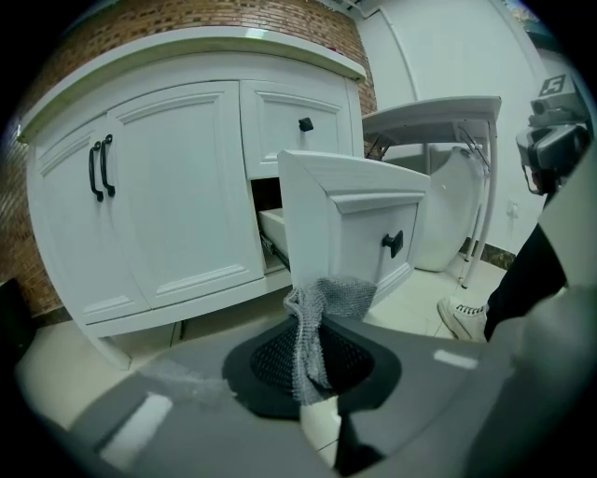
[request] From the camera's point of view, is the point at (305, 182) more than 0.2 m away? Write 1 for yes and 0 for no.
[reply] 0
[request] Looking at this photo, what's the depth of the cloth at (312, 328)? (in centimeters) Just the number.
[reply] 8.8
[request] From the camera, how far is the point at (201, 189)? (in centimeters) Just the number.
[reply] 22.5
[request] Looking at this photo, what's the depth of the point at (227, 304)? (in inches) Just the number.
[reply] 11.9
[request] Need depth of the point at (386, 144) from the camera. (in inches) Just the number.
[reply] 30.7
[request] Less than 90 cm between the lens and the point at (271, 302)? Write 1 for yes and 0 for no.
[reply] 1
